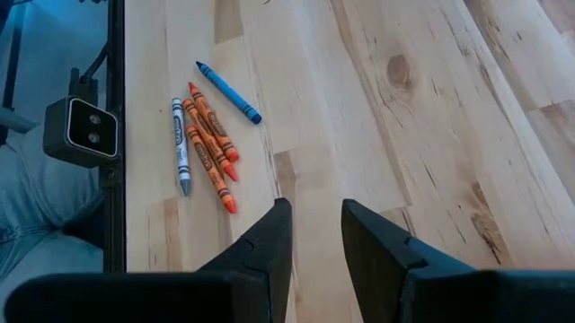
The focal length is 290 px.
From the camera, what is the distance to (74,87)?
0.247 meters

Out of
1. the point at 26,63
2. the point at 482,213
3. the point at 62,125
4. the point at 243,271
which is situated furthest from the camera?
the point at 26,63

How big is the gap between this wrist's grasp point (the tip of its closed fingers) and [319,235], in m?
0.102

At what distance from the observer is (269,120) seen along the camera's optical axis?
9.49 inches

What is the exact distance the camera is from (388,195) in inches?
7.93

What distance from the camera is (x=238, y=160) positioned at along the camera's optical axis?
237 millimetres

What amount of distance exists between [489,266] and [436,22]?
18.3cm

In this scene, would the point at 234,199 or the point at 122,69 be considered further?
the point at 122,69

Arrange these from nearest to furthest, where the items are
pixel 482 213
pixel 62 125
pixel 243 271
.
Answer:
pixel 243 271 < pixel 482 213 < pixel 62 125

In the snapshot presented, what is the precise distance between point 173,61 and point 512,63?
28.7 cm

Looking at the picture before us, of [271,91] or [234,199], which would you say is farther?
[271,91]

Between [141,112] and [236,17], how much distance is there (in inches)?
5.12

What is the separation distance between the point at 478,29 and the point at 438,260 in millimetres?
227

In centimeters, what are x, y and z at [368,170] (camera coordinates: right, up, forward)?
(5.4, -0.7, 20.9)

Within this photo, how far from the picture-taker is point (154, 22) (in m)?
0.309

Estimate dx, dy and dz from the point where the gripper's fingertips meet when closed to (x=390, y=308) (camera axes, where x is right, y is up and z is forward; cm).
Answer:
(1.1, -1.5, -4.3)

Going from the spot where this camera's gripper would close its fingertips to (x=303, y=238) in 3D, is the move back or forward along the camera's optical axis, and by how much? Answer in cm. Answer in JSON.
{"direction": "forward", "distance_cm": 9.8}

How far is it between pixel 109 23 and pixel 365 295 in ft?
1.297

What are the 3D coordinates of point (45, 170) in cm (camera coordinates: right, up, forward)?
(-47.4, -1.8, 55.1)

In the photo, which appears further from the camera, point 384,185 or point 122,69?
point 122,69

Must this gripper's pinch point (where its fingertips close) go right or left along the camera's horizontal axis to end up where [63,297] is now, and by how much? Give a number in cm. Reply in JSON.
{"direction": "left", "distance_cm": 3.8}

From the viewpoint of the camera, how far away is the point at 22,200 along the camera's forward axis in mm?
536

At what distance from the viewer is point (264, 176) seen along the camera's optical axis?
0.747 ft

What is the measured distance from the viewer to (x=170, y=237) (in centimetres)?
23.3

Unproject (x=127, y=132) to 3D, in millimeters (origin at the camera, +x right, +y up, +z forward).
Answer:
(-158, 28, 275)

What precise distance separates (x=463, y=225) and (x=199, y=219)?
188 millimetres

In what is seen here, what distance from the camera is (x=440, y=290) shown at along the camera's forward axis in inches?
1.87
